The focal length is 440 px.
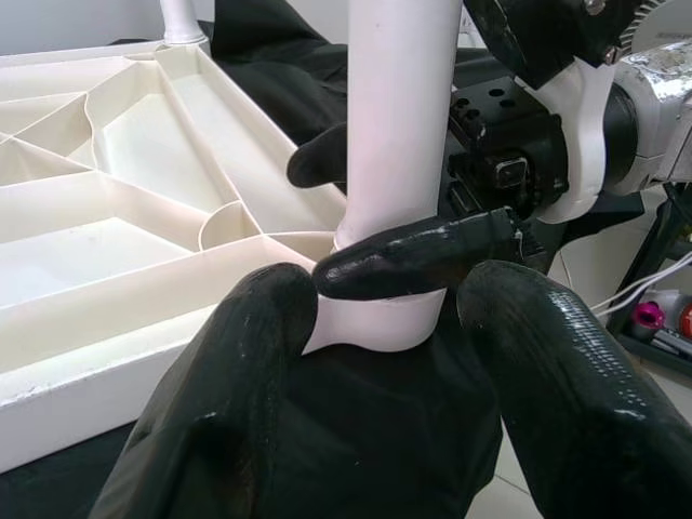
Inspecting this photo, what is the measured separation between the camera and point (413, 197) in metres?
0.159

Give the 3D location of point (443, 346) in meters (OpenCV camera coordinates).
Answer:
(0.043, 0.040, 0.206)

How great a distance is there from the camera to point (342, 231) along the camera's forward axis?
0.181 metres

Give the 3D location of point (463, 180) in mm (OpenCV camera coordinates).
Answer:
(46, -33, 180)

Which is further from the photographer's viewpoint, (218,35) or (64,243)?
(218,35)

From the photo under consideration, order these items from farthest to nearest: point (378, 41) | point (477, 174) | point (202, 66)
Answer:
point (202, 66) > point (477, 174) > point (378, 41)

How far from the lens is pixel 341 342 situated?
0.206 metres

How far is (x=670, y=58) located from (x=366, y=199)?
13.8 cm

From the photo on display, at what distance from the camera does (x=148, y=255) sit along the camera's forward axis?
220mm

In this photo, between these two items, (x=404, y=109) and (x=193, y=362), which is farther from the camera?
(x=404, y=109)

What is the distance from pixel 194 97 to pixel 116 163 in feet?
0.385

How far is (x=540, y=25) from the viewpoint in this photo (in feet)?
0.428

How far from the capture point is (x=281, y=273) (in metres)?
0.094

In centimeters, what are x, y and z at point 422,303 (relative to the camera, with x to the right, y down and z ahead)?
(3.0, 1.8, 18.8)

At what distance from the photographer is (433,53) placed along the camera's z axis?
0.444 ft

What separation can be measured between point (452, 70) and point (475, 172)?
4.3cm

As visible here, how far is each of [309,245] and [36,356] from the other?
11.5cm

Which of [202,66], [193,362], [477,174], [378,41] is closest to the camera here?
[193,362]

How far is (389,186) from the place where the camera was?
158 mm

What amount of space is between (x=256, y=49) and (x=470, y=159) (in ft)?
1.415

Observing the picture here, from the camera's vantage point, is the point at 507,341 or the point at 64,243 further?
the point at 64,243

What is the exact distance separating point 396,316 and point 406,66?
0.100 m

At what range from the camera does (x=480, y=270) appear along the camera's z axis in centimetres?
9.1
